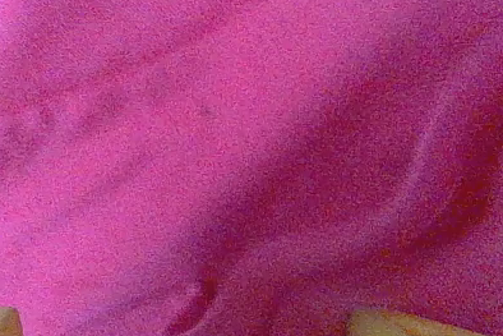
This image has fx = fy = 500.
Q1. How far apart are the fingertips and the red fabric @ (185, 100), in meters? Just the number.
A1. 0.048

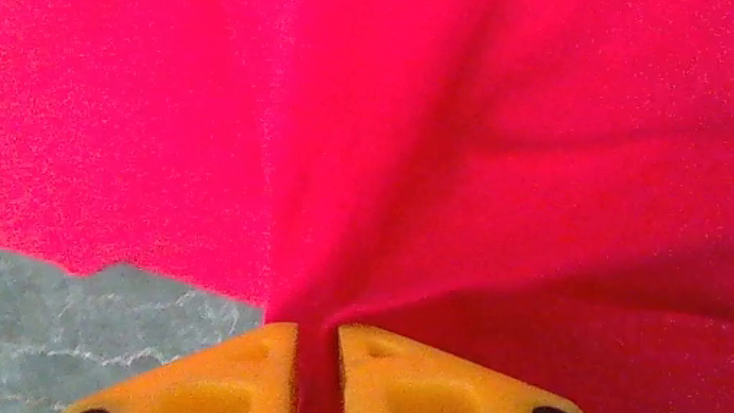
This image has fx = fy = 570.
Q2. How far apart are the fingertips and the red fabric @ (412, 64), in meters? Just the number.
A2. 0.051

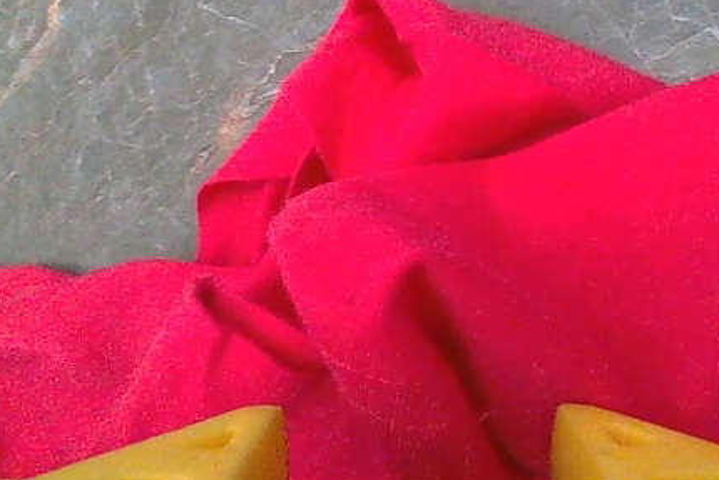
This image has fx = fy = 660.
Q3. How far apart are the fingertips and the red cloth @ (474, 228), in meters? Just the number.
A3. 0.036

